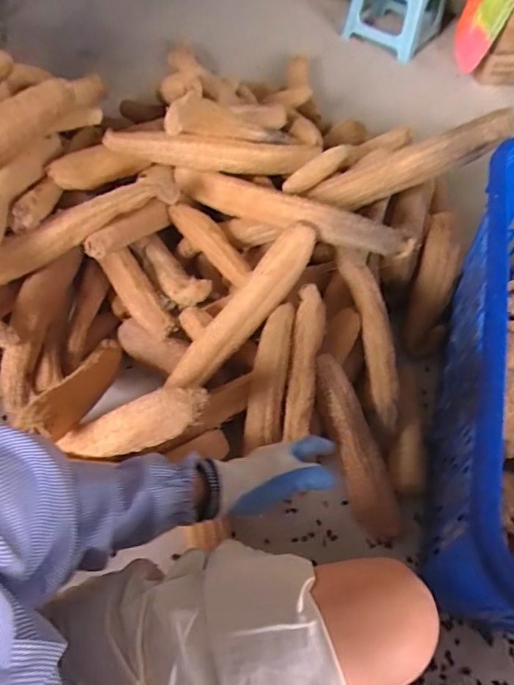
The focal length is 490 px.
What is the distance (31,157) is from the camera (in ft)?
2.867

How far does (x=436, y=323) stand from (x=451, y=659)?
0.620 metres

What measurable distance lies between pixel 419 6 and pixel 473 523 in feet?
5.893

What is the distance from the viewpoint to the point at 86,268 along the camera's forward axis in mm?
1047

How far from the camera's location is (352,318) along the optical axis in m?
0.941

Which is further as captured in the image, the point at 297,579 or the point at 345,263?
the point at 345,263

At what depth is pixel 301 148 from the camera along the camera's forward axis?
105.3cm

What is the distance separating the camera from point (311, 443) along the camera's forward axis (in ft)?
1.945

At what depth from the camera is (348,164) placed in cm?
102.8

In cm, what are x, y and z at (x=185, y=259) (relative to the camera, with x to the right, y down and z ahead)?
(-16.1, -18.8, 111.0)

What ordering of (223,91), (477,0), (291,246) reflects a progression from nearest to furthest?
(291,246), (223,91), (477,0)

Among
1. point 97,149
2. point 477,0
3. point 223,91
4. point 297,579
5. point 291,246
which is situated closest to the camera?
point 297,579

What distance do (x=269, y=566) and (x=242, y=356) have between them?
57.5 centimetres

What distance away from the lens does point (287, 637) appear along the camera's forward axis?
366 millimetres

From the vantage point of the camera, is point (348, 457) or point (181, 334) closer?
point (348, 457)

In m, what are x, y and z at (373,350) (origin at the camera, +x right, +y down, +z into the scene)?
(0.216, 0.016, 0.914)

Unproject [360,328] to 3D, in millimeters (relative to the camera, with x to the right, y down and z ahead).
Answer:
(195, -25, 924)

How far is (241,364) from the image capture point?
96.9 cm

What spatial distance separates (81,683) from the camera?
0.397 meters

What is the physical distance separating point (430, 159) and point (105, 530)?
0.838m

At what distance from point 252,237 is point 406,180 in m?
0.318

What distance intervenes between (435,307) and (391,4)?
1.409 metres

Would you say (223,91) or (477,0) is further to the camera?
(477,0)
